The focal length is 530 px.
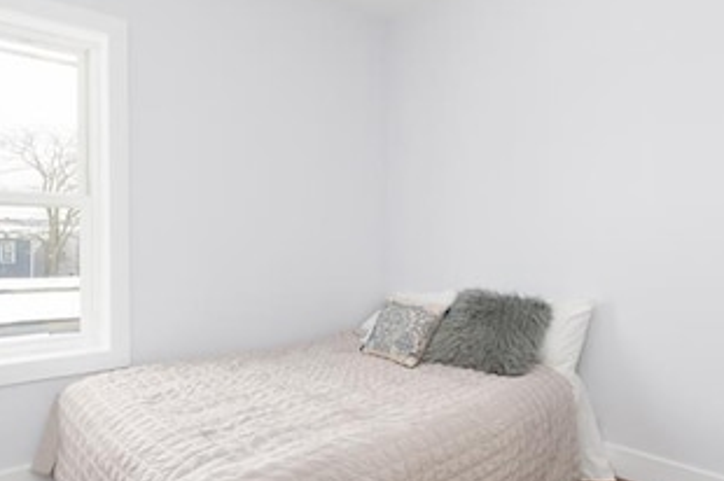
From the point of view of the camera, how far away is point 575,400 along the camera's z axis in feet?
7.69

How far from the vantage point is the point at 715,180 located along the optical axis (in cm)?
209

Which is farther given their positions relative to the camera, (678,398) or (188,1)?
(188,1)

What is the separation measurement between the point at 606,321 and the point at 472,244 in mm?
847

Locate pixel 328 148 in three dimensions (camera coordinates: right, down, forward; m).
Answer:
(-0.19, -0.56, 3.28)

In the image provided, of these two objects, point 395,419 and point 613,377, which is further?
point 613,377

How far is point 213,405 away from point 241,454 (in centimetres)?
46

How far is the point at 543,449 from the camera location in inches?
83.7

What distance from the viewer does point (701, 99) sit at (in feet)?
6.97

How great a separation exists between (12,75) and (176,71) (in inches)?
26.7

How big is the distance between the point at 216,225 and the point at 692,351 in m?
2.30

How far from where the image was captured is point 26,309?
244 centimetres

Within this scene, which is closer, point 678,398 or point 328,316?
point 678,398

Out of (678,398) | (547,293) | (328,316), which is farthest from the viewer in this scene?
(328,316)

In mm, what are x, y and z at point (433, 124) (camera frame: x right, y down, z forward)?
(452, -705, 3240)

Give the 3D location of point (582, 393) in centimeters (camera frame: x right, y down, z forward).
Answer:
(104, 71, 241)

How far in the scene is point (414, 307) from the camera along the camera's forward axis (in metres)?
2.74

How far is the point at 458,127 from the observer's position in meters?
3.09

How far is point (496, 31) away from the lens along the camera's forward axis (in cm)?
288

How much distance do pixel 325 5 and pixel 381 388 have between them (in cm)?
233

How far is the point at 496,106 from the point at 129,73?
184 cm

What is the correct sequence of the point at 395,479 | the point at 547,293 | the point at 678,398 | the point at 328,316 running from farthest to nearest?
the point at 328,316, the point at 547,293, the point at 678,398, the point at 395,479

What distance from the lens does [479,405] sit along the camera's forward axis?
1969mm
